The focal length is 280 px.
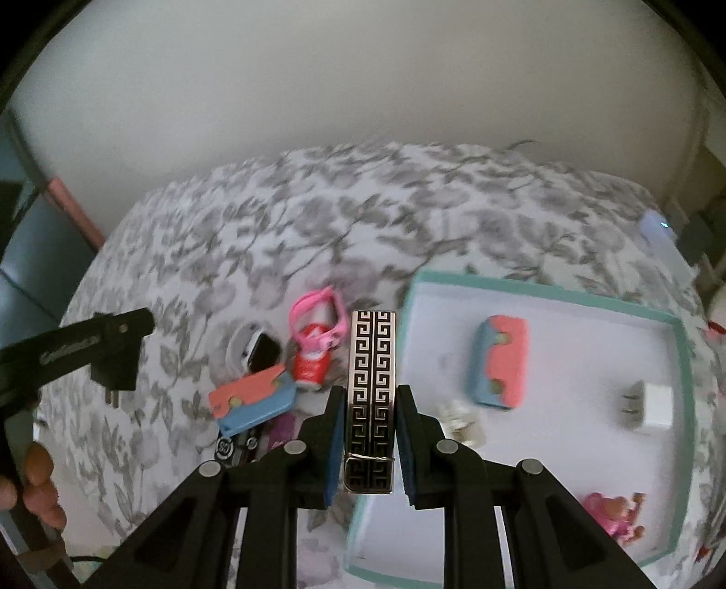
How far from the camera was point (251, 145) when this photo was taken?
0.517m

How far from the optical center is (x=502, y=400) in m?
0.166

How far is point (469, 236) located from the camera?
27.7 centimetres

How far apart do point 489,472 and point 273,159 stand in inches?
22.37

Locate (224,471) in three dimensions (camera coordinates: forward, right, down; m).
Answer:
(0.063, -0.041, 0.051)

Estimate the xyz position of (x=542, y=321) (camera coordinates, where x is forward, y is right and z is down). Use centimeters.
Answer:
(20.9, 15.6, 2.0)

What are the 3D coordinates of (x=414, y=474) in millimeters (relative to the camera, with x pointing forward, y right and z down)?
(68, 15, 51)

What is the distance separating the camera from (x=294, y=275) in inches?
11.59

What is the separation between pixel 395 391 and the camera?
0.376ft

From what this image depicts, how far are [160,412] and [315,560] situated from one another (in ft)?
0.730

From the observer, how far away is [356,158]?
0.415 m

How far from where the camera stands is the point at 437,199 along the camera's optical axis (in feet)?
1.051

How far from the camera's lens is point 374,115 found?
0.422 m

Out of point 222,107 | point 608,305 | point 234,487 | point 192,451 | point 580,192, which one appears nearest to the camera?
point 234,487

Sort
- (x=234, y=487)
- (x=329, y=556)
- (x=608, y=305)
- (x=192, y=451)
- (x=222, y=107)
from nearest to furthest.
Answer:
(x=234, y=487) < (x=329, y=556) < (x=608, y=305) < (x=192, y=451) < (x=222, y=107)

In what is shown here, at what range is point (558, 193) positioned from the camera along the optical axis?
299 mm

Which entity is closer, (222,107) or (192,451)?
(192,451)

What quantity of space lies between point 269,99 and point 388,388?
0.559 meters

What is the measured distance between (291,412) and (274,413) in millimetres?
23

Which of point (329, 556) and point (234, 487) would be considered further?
point (329, 556)

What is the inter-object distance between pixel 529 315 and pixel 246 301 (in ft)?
0.927

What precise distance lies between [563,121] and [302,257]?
18.50 inches

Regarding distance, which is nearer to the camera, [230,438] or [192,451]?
[230,438]
